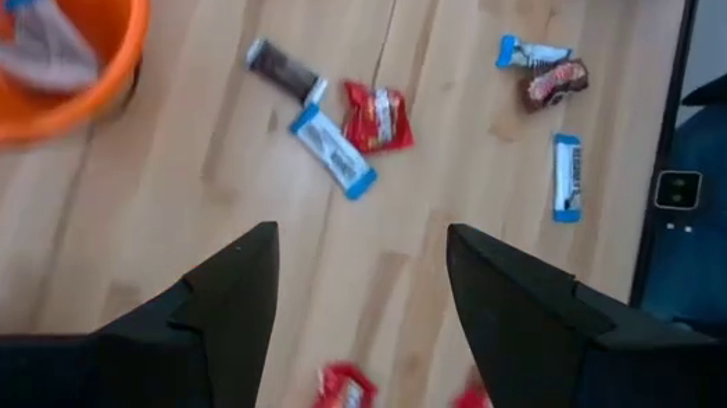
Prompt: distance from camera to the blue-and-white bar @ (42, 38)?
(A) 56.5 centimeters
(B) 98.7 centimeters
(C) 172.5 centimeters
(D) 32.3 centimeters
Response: D

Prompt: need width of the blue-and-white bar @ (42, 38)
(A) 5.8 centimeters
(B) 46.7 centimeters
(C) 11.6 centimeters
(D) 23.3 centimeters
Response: A

